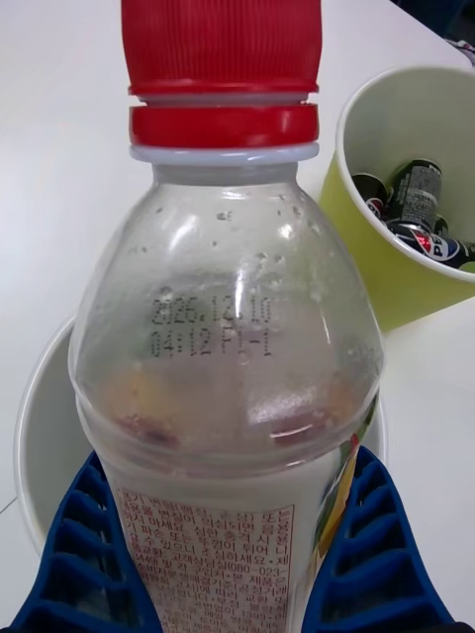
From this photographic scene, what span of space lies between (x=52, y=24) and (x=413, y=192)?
0.581 metres

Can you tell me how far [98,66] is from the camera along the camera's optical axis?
553 mm

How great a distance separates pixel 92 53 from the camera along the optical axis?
56.2 centimetres

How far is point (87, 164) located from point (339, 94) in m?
0.408

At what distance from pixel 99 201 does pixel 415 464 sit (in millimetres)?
488

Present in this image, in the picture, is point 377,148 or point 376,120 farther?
point 377,148

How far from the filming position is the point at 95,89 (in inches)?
21.18

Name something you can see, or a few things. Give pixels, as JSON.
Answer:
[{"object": "bottle", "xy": [228, 326]}]

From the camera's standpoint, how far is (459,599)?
403mm

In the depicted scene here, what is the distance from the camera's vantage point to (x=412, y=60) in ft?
2.167

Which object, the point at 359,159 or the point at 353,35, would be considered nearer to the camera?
the point at 359,159

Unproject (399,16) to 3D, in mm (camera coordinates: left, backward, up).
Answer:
(-294, -695, 546)

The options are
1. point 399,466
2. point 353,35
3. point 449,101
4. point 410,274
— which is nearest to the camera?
point 410,274

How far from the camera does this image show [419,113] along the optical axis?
0.371m

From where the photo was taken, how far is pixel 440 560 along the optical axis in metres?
0.414

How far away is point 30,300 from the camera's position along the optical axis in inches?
16.83

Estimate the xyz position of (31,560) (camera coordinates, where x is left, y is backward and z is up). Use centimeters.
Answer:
(18.4, -34.6, -21.8)

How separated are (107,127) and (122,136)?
0.027 m
